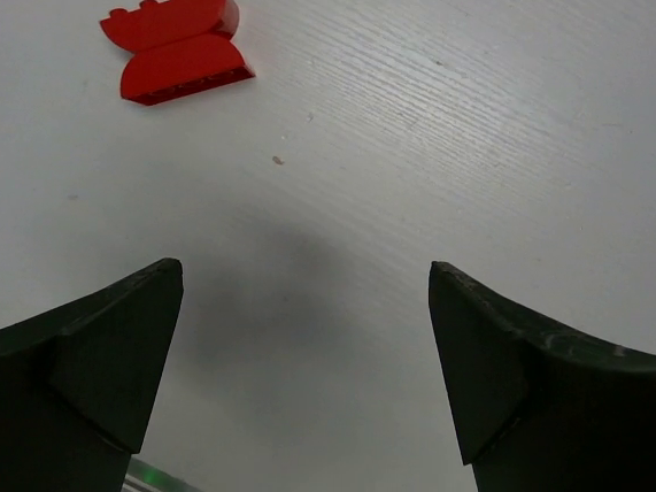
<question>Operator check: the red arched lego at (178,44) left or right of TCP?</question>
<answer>Left.</answer>
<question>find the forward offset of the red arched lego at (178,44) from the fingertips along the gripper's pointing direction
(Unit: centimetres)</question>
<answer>11.9 cm.</answer>
